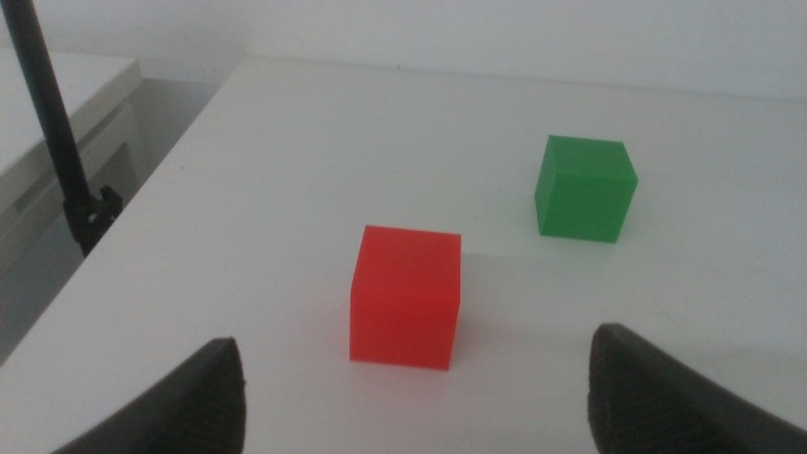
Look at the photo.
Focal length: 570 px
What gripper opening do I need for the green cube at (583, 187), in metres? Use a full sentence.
A gripper closing on the green cube at (583, 187) needs an opening of about 0.062 m.
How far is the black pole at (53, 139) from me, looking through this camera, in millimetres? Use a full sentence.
From where the picture was taken, the black pole at (53, 139) is about 402 mm away.
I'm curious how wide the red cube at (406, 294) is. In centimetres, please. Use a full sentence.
The width of the red cube at (406, 294) is 4.9 cm.
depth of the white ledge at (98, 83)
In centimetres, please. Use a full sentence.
Seen from the camera, the white ledge at (98, 83) lies at a depth of 51.7 cm.
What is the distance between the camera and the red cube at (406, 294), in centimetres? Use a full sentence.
The distance between the lens and the red cube at (406, 294) is 25.8 cm.
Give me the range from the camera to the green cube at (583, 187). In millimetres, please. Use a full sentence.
Looking through the camera, the green cube at (583, 187) is about 351 mm away.
